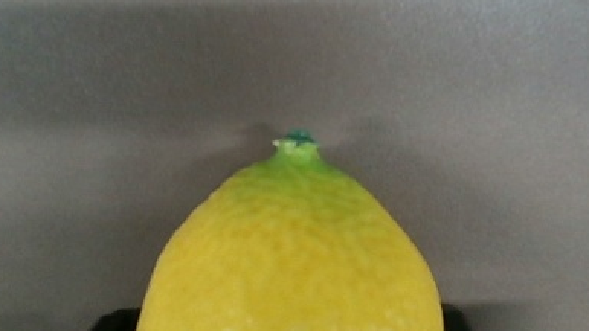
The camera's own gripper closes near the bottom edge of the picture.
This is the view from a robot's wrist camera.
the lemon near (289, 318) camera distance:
0.099 metres
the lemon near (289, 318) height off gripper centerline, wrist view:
0.032 metres up
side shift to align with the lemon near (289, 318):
0.005 metres right
